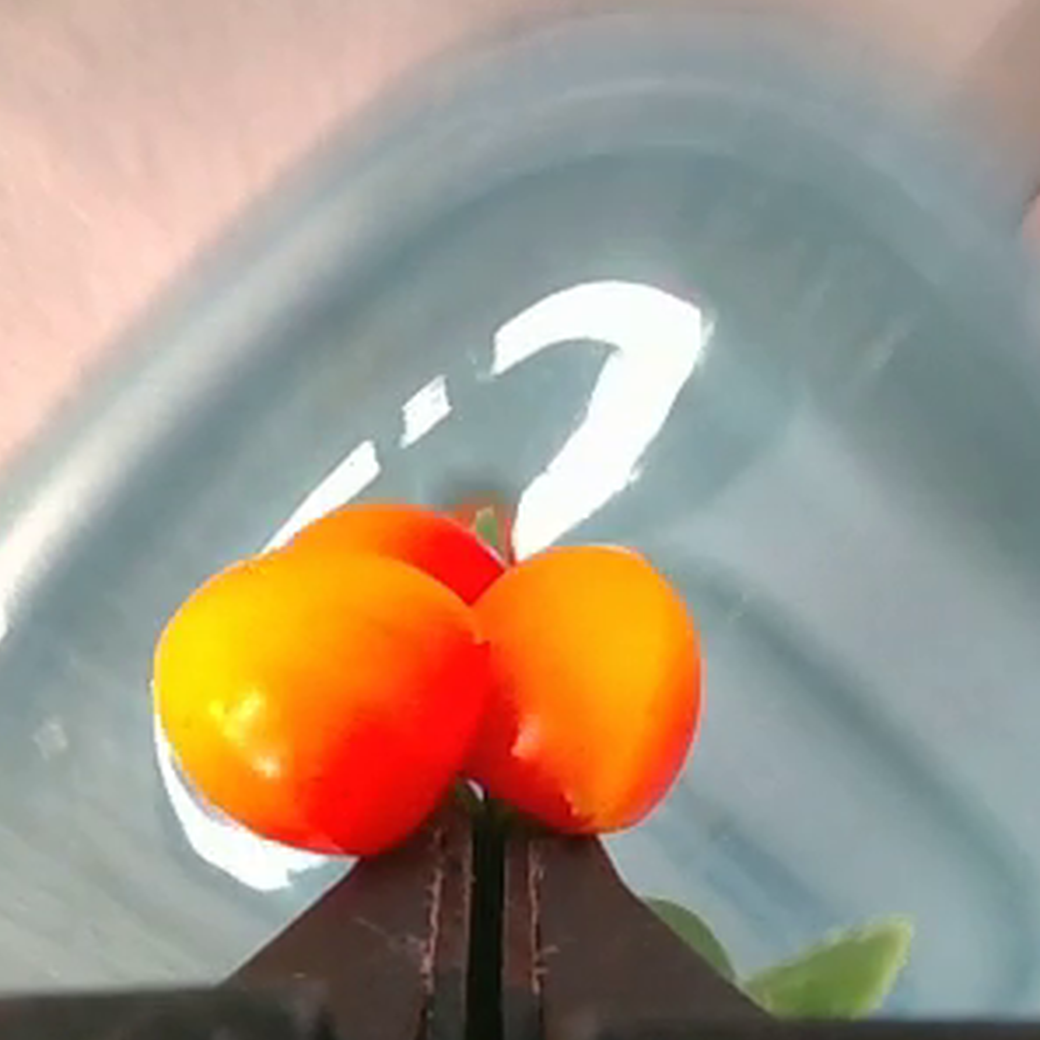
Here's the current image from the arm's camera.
How far is the blue tray at column 646, row 281 away from the food at column 320, row 681 (centimeters)?
20 cm
Estimate how far from the lens the blue tray is. In centimeters, please.
29 cm
For the food at column 320, row 681, is its width over 1 cm? True or false?
true
